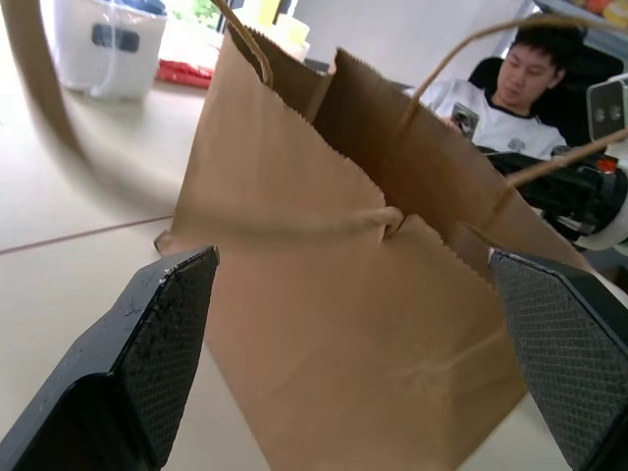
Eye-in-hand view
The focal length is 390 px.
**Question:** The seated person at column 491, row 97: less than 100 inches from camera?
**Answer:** yes

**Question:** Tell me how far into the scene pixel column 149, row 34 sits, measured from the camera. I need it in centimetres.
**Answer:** About 39.4 centimetres from the camera.

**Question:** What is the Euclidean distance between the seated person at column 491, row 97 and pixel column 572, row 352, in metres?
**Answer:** That's roughly 1.130 metres.

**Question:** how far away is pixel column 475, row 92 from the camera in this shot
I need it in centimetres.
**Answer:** 104.1 centimetres or so.

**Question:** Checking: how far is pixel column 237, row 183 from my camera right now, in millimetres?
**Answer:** 181 millimetres, roughly.

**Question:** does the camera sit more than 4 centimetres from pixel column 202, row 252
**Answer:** yes

